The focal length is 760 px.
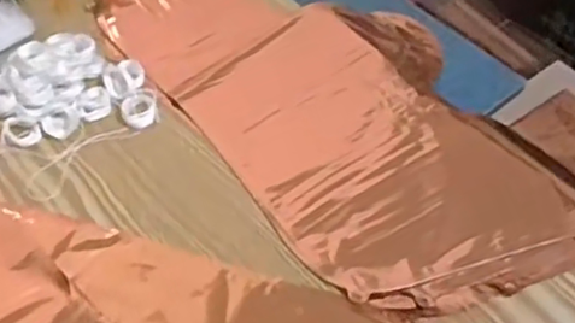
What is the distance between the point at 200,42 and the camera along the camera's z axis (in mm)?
601

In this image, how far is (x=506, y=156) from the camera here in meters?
0.546

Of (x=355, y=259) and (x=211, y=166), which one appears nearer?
(x=355, y=259)

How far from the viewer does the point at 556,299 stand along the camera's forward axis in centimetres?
47.2

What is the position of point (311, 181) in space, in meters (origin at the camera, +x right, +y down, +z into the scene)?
(0.016, 0.013, 0.519)

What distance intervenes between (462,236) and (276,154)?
137 mm

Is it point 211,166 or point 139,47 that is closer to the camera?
point 211,166

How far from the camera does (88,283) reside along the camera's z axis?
470 millimetres

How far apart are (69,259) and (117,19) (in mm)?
231

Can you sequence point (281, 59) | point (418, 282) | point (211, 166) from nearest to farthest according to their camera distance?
point (418, 282)
point (211, 166)
point (281, 59)

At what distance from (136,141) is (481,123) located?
0.828ft

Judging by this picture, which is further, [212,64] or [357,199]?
[212,64]

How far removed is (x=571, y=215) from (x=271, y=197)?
0.650 feet

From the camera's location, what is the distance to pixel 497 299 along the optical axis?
0.471 meters

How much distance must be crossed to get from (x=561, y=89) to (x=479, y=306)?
45.4cm

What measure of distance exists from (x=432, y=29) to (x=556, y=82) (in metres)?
0.277

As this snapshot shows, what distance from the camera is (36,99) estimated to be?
1.789 feet

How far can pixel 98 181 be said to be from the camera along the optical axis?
52.1 centimetres

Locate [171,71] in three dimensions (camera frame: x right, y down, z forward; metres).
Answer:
(-0.090, -0.070, 0.583)

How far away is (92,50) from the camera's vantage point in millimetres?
575

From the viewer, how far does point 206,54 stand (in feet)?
1.940

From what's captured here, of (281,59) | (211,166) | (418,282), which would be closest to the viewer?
(418,282)

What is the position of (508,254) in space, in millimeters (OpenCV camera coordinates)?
(139, 59, 491)
